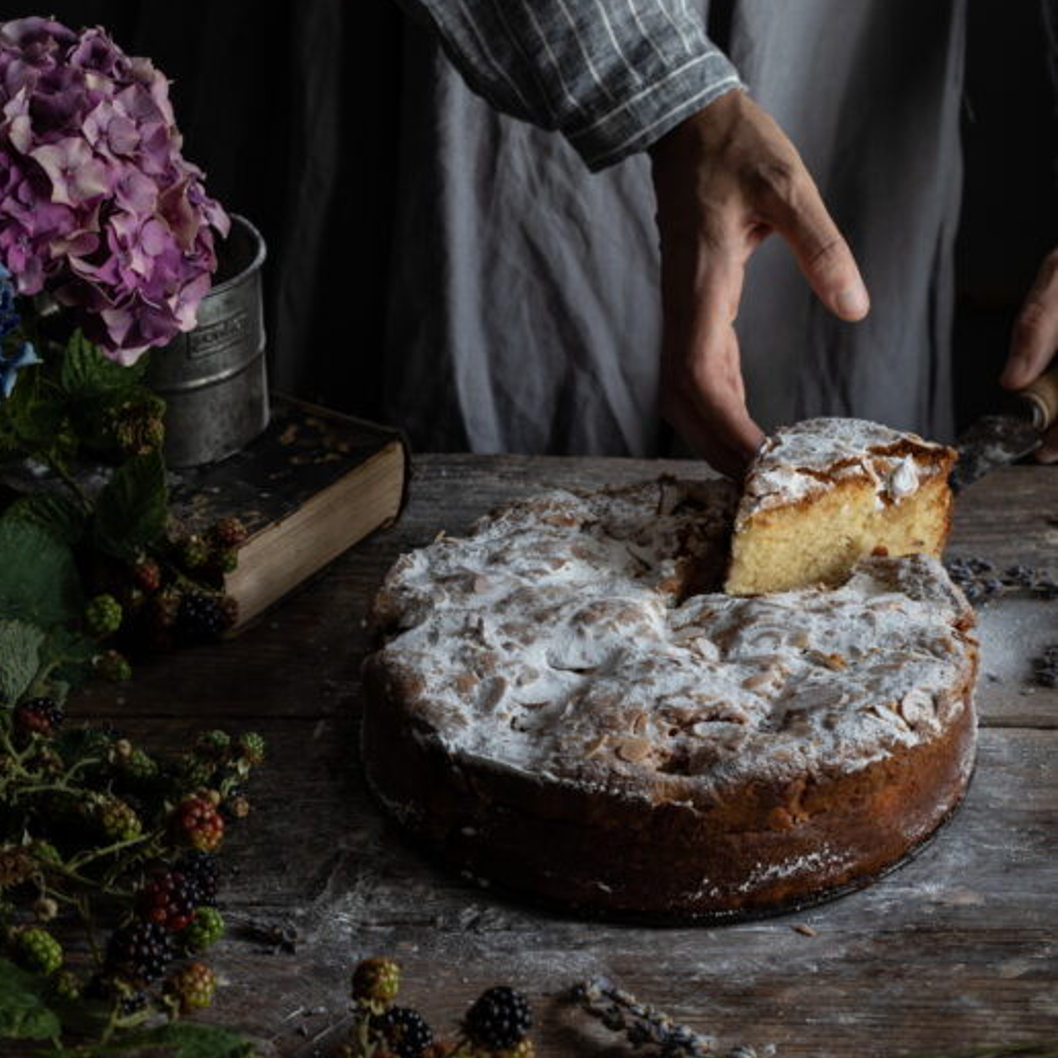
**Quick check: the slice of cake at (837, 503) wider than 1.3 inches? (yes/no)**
Yes.

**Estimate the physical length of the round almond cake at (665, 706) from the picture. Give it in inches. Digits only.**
9.0

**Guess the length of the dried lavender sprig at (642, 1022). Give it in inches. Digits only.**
2.1

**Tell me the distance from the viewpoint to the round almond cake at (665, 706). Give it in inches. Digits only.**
45.6

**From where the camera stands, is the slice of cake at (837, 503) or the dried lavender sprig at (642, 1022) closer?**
dried lavender sprig

